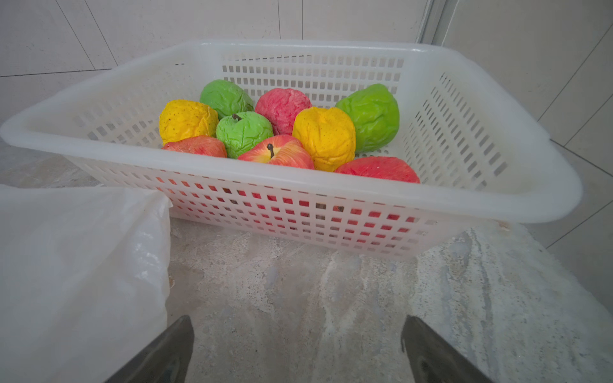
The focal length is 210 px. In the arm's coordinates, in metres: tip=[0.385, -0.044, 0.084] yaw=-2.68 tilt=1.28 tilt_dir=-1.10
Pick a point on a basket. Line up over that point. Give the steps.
Basket: at (299, 185)
Spot straight below the gripper: (304, 362)
Error right in the image: about 0.000 m
Error up in the image: about 0.047 m
Image right, in the arm's axes = (cos(yaw), sin(yaw)) = (cos(-2.68), sin(-2.68)) = (-0.895, -0.445)
Image up, in the arm's axes = (-sin(yaw), cos(yaw)) = (0.445, -0.895)
Move = error right * image right + error up * image up = 0.000 * (-0.895, -0.445) + 0.047 * (0.445, -0.895) = (0.021, -0.042) m
Target = tip + move = (0.385, -0.044) + (0.021, -0.042) = (0.406, -0.086) m
Length of the move = sqrt(0.021^2 + (-0.042)^2) = 0.047 m
Lined up already (within 0.02 m)? 0.047 >= 0.02, so no
